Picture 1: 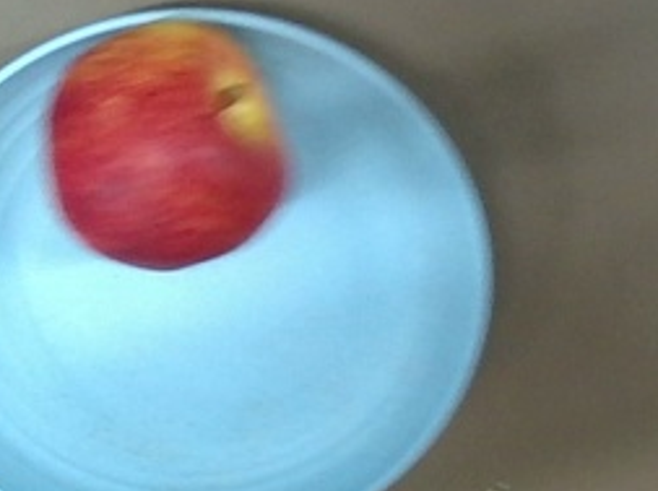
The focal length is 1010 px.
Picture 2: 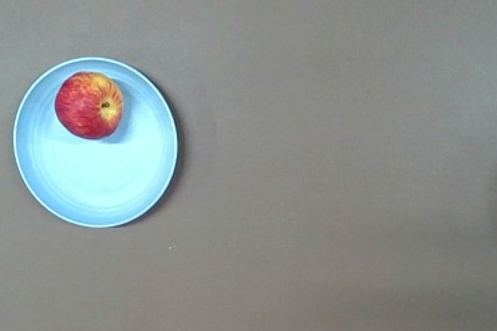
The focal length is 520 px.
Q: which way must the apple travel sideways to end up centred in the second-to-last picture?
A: right
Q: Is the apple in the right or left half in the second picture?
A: left
